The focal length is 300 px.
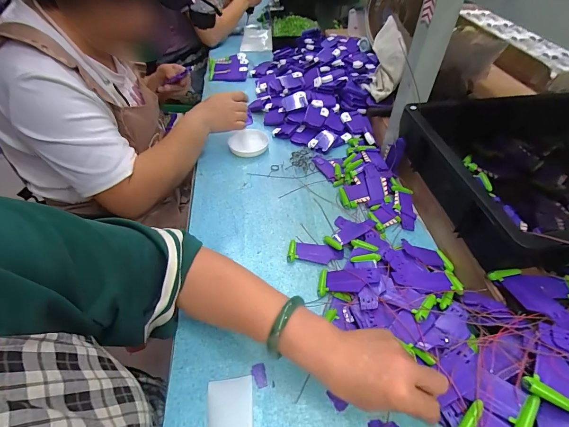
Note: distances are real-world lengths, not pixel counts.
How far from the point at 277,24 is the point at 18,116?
3.387 ft

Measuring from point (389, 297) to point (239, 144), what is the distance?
476mm

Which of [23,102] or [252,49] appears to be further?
[252,49]

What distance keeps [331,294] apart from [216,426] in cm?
21.7

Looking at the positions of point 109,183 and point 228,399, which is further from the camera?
point 109,183

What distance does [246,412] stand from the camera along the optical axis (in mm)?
347

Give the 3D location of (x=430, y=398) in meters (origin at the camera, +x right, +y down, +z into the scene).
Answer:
(0.139, 0.176, 0.288)

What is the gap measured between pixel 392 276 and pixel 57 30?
2.295 feet

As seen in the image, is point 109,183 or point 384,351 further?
point 109,183

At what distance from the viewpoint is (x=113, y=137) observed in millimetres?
553

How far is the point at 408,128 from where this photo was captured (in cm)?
54.5

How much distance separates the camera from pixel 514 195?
0.50m

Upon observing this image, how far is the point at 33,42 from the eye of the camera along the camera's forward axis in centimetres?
48.1

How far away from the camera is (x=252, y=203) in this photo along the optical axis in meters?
0.58

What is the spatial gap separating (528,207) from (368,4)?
0.73 metres

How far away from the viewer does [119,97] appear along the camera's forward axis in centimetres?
62.7

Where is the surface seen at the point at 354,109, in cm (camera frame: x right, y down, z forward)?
(17.2, -25.6, 74.4)

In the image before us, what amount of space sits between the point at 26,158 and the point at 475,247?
0.80 metres

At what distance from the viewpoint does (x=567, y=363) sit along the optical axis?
0.30 m

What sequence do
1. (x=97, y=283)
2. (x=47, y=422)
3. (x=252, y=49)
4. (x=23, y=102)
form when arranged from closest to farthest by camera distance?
(x=47, y=422), (x=97, y=283), (x=23, y=102), (x=252, y=49)

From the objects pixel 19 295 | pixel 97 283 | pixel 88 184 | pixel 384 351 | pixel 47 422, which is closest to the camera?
pixel 47 422

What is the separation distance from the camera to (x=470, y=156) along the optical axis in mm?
558

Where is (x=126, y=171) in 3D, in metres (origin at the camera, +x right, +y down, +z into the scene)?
(-0.293, -0.078, 0.559)
